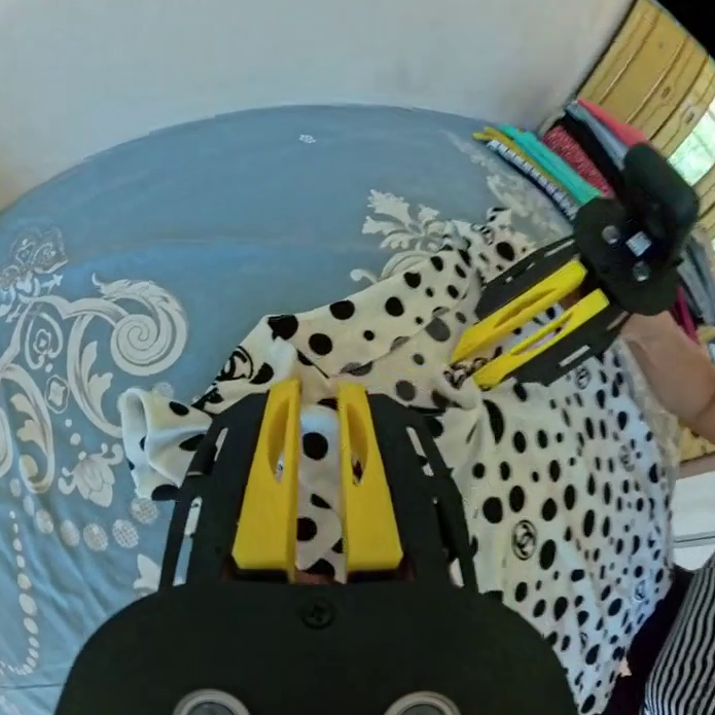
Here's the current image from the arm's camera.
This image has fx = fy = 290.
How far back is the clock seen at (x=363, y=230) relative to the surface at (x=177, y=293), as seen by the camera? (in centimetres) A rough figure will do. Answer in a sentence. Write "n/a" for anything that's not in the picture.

n/a

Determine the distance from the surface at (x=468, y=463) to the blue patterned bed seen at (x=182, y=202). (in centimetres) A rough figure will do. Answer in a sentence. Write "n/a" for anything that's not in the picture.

My estimate is 44 cm.

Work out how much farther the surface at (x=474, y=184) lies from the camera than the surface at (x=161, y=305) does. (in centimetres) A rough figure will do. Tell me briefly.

About 29 cm.

